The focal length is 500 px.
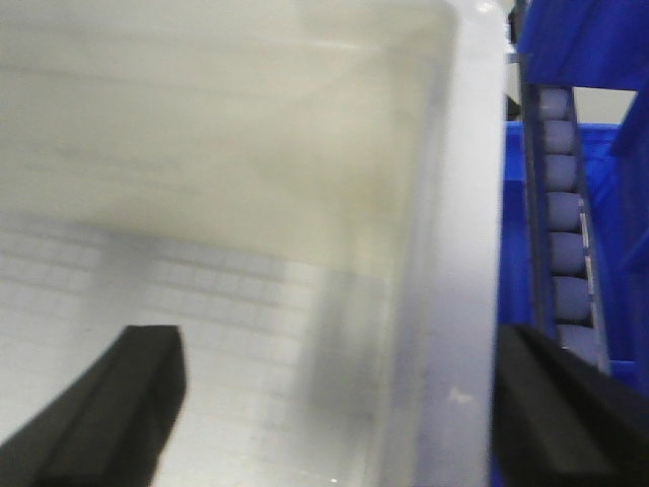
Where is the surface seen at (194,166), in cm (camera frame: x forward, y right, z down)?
(26.6, -6.9, -3.2)

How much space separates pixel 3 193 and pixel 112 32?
0.695 feet

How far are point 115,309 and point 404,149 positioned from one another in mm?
253

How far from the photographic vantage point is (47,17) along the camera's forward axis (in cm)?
19.3

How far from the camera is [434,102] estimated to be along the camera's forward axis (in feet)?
0.48

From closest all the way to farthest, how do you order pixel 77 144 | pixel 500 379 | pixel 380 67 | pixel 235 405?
pixel 500 379 < pixel 380 67 < pixel 77 144 < pixel 235 405

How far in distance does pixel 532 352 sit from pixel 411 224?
0.174ft

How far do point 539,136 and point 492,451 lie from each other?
39.9cm

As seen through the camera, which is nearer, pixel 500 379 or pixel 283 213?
pixel 500 379

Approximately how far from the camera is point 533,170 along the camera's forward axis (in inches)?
16.64

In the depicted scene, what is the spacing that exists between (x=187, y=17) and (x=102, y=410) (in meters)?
0.14

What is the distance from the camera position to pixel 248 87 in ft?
0.68

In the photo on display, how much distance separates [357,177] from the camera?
23.9cm

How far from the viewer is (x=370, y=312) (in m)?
0.34

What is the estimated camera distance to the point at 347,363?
329mm

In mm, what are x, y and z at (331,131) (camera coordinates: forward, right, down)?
(216, 3, -41)

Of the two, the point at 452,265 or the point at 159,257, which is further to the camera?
the point at 159,257

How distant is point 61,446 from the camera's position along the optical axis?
0.07 meters

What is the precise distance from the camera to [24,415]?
1.060 ft

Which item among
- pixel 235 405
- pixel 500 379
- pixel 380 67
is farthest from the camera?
pixel 235 405

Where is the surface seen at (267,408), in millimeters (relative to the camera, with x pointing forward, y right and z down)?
(317, -36, 114)

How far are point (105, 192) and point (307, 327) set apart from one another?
0.15m

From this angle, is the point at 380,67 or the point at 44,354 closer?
the point at 380,67
